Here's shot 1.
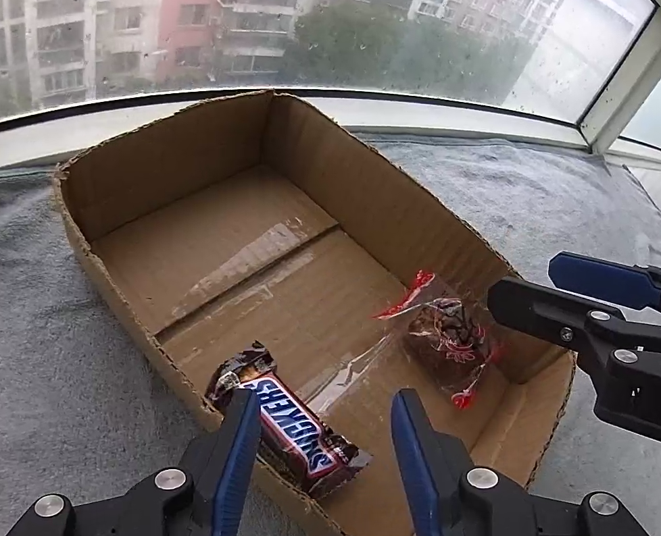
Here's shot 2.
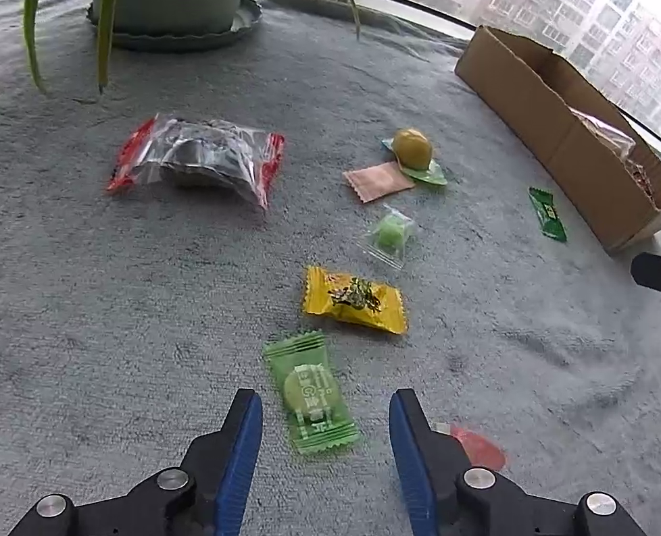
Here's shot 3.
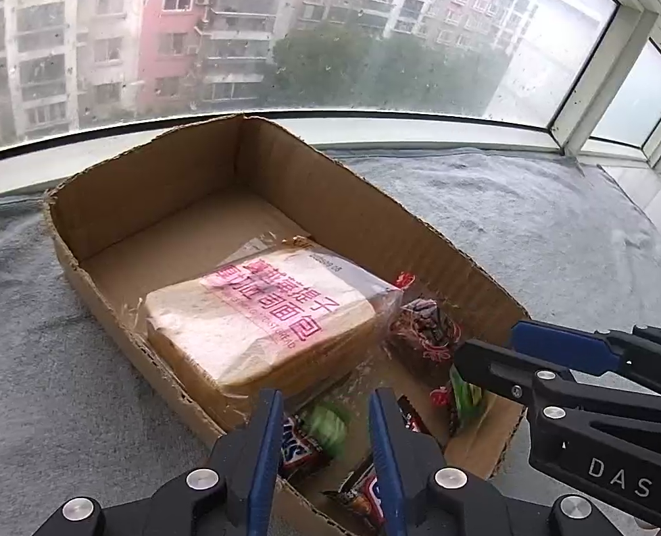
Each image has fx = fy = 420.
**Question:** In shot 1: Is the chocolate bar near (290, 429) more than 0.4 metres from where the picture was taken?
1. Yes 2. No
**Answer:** 2

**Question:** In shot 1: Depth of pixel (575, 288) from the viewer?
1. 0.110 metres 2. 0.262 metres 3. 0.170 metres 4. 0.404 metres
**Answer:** 3

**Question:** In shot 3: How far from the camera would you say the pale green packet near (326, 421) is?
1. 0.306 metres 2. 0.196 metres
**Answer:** 2

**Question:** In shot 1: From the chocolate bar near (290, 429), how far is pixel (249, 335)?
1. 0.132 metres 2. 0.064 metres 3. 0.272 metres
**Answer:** 2

